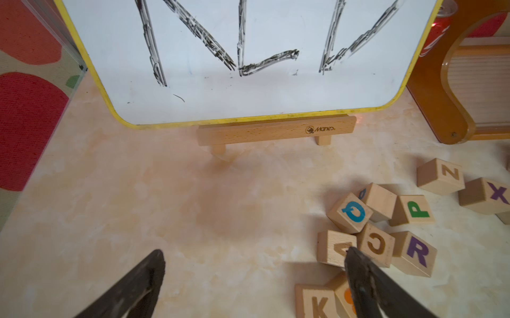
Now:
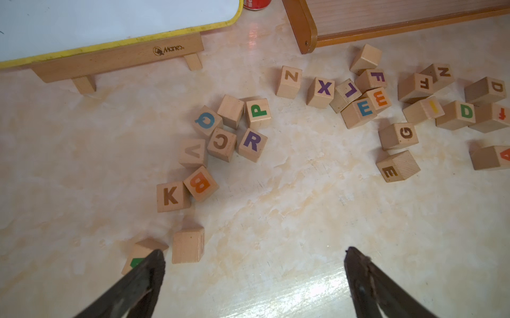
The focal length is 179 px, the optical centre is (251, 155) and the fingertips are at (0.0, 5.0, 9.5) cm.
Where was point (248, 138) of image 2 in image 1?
[411, 246]
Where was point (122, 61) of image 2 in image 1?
[273, 135]
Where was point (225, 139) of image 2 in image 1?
[382, 241]
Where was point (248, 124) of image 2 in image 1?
[397, 221]
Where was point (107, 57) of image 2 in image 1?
[263, 131]
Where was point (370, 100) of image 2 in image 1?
out of view
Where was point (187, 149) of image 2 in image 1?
[335, 246]
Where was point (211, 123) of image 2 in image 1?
[361, 216]
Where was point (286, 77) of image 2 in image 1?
[444, 173]
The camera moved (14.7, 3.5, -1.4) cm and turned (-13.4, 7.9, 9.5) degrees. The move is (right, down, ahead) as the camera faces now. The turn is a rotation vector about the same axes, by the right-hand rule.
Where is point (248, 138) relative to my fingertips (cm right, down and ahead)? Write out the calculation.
In image 1: (411, 246)
Lens distortion: small
Corrected for the turn = (411, 246) rotated by (13.4, -7.9, -9.5) degrees = (370, 171)
Parallax in x = 370 - 248 = 122 px
Pixels from centre = 370 - 251 = 119 px
Depth = (focal length * move right - pixels from centre * move ahead) / parallax = (179 * 14.7 - 119 * (-1.4)) / 122 = (2631.3 - (-166.6)) / 122 = 2797.9 / 122 = 22.9 cm
Right of the camera = (x - centre x) * depth / focal length = (248 - 251) * 22.9 / 179 = -0.4 cm
Down from the camera = (y - centre y) * depth / focal length = (138 - 155) * 22.9 / 179 = -2.2 cm
Offset = (right, down, depth) - fingertips = (-0.4, -2.2, 22.9) - (0.0, 5.0, 9.5) = (-0.4, -7.2, 13.4) cm
Would the fingertips close on that exact spot? no
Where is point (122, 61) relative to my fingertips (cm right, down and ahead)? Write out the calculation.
In image 1: (273, 135)
Lens distortion: small
Corrected for the turn = (273, 135) rotated by (13.4, -7.9, -9.5) degrees = (241, 90)
Parallax in x = 241 - 122 = 119 px
Pixels from centre = 241 - 251 = -10 px
Depth = (focal length * move right - pixels from centre * move ahead) / parallax = (179 * 14.7 - (-10) * (-1.4)) / 119 = (2631.3 - 14) / 119 = 2617.3 / 119 = 22.0 cm
Right of the camera: about -15.9 cm
Down from the camera: about -10.9 cm
Offset = (right, down, depth) - fingertips = (-15.9, -10.9, 22.0) - (0.0, 5.0, 9.5) = (-15.9, -15.9, 12.5) cm
Would the fingertips close on that exact spot? no
